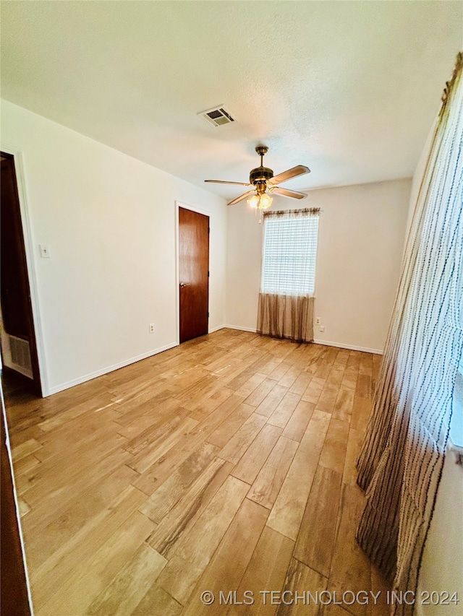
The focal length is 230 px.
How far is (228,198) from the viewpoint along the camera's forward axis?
4402mm

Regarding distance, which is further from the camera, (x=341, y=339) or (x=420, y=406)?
(x=341, y=339)

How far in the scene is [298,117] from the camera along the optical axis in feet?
6.31

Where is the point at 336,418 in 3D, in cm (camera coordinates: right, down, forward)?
(93, 98, 204)

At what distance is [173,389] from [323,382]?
169cm

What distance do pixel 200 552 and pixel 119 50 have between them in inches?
107

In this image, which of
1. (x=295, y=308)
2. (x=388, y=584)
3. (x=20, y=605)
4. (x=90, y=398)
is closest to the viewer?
(x=20, y=605)

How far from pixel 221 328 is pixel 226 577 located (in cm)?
389

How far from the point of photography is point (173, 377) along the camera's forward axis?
271 cm

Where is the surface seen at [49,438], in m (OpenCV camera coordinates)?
(-1.35, 0.97, 1.72)

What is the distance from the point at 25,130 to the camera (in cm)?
193

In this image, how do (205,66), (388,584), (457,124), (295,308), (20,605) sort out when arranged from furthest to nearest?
1. (295,308)
2. (205,66)
3. (388,584)
4. (457,124)
5. (20,605)

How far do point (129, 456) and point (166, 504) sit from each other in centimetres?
46

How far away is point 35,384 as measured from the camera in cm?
227

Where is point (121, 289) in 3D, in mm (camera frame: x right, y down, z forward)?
(-1347, -230, 2822)

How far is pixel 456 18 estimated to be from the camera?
114cm

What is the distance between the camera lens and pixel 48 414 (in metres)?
1.98

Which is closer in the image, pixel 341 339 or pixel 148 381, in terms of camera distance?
pixel 148 381

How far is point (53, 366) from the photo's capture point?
7.44 feet

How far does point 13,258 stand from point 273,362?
3066 millimetres

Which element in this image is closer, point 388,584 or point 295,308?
point 388,584

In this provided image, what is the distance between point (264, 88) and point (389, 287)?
2991 millimetres

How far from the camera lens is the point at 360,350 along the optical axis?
12.1 feet
